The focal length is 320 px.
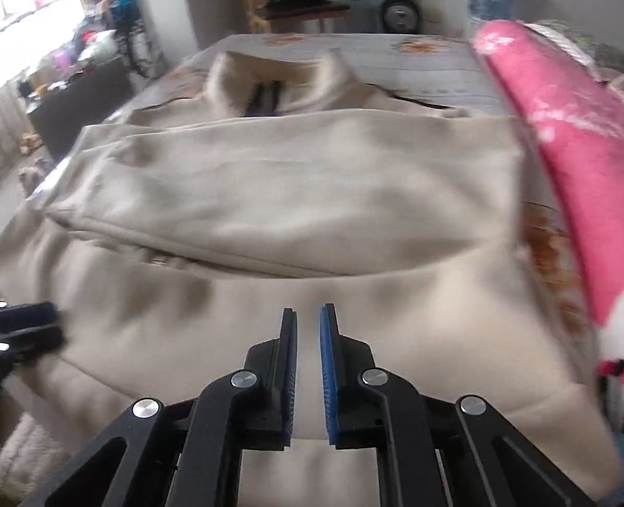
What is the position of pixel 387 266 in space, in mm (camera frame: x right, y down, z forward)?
(41, 7, 171)

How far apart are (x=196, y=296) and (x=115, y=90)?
61.91 inches

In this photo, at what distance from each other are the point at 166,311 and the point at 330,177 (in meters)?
0.143

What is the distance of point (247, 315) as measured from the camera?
17.1 cm

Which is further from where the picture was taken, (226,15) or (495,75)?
(226,15)

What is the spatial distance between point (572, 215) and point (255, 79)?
14.11 inches

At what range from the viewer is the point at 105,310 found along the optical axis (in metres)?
0.174

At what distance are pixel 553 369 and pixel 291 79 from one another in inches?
14.85

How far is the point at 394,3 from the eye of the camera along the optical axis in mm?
1316

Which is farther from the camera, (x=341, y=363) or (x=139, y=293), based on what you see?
(x=139, y=293)

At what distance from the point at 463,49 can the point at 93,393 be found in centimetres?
67.8

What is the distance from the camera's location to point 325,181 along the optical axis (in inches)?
8.66

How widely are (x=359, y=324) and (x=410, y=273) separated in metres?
0.039

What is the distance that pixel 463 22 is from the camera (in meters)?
1.373

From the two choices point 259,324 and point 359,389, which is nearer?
point 359,389

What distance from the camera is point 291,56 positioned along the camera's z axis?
0.476 m

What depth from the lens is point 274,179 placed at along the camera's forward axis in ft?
0.758

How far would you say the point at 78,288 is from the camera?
0.185 metres

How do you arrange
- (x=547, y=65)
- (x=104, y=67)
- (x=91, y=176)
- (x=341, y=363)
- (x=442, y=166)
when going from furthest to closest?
(x=104, y=67), (x=547, y=65), (x=91, y=176), (x=442, y=166), (x=341, y=363)

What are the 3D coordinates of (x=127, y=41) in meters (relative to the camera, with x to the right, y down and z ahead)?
(-1.202, -1.369, 1.479)

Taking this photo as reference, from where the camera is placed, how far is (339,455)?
130 millimetres

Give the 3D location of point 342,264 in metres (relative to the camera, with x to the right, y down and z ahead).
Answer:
(0.017, 0.006, 0.177)

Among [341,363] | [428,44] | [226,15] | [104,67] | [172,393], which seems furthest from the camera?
[226,15]
